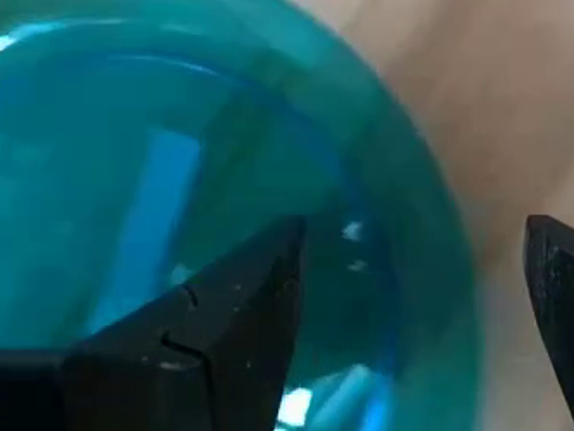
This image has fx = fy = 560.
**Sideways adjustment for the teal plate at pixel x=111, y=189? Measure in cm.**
left by 7.0

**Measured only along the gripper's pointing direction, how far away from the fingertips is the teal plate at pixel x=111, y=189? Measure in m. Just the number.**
0.021

